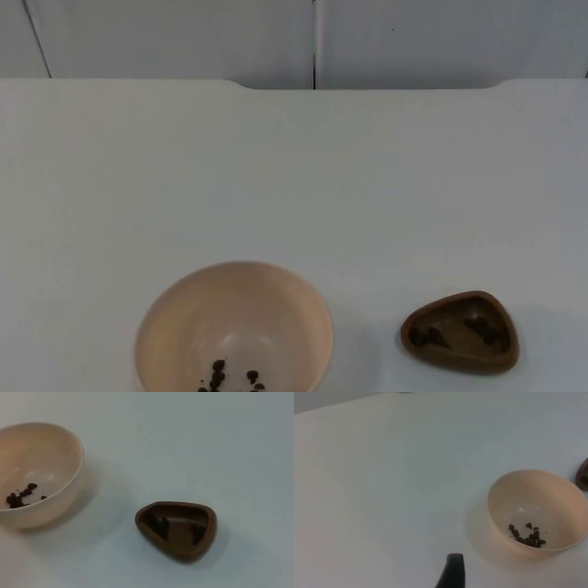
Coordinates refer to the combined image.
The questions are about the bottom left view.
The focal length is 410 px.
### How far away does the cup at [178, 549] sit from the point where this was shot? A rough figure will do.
roughly 17 inches

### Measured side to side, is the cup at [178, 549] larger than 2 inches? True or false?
true

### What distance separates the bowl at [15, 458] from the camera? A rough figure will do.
roughly 21 inches

